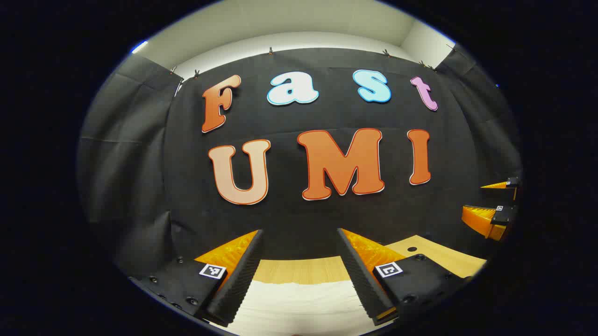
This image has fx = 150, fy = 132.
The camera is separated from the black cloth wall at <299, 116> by 670 mm.
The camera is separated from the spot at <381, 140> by 620 mm.
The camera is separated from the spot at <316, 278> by 520 mm.
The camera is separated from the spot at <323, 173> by 634 mm.
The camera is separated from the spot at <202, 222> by 652 mm.
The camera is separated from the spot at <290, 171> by 655 mm.
